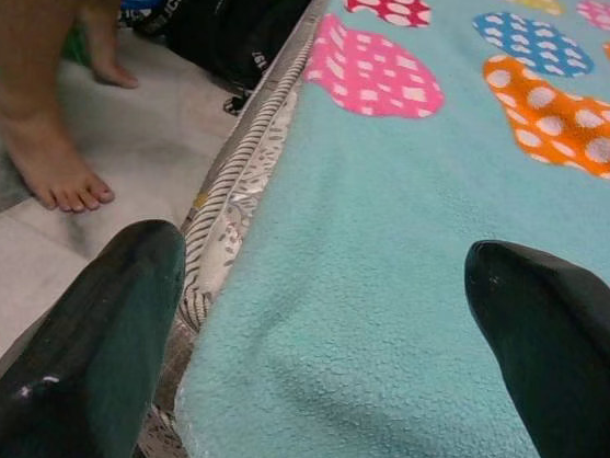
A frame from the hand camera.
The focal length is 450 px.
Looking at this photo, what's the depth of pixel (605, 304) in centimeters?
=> around 6.9 centimetres
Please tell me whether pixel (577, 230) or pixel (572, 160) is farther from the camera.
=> pixel (572, 160)
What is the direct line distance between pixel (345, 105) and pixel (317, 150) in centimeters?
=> around 6.0 centimetres
